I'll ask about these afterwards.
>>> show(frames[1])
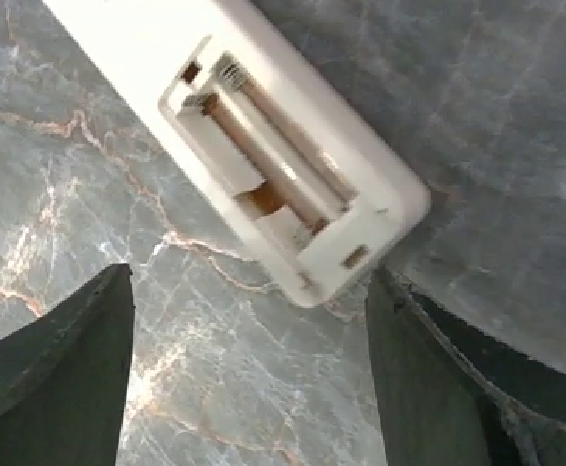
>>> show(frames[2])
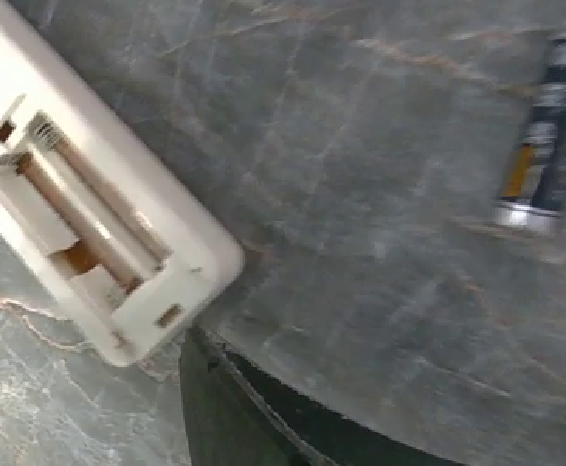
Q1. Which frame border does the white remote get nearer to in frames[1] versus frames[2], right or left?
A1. Right

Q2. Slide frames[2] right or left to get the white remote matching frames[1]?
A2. Right

